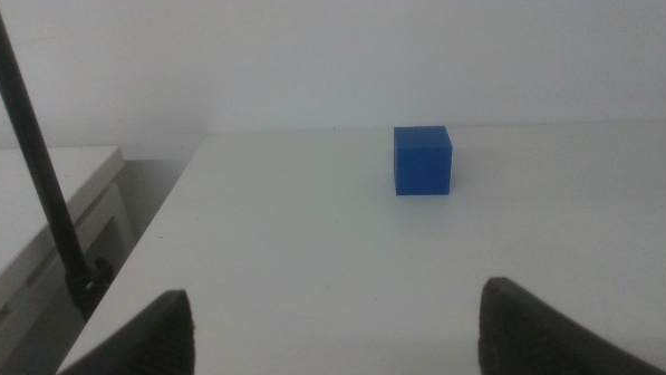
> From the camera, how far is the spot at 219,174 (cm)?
55
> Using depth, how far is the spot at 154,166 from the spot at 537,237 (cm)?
48
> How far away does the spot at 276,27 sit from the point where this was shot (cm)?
57
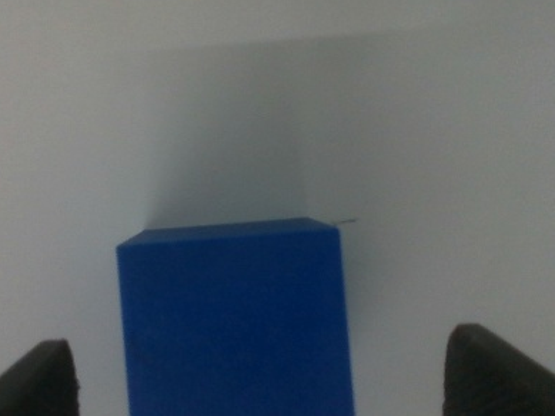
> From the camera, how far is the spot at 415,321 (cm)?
19
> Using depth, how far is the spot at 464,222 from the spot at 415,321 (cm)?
3
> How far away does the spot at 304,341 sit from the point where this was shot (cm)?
14
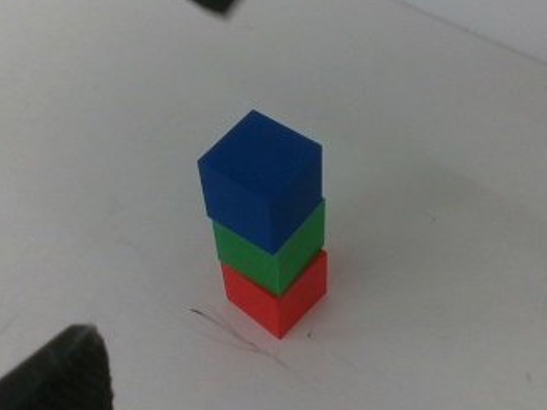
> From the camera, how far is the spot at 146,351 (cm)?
51
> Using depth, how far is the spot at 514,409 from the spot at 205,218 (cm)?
25
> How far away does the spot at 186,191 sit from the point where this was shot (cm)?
59
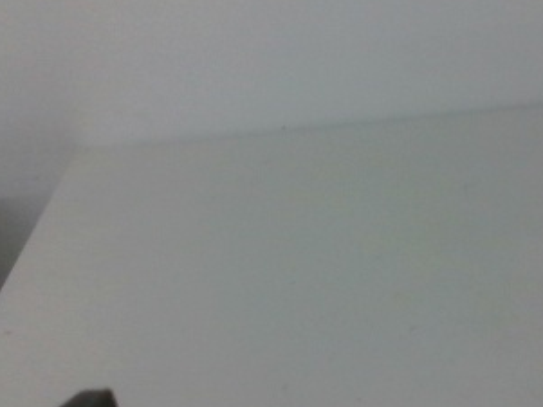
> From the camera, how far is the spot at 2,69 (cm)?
63
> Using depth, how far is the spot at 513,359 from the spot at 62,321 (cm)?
25
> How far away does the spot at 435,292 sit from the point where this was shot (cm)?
44
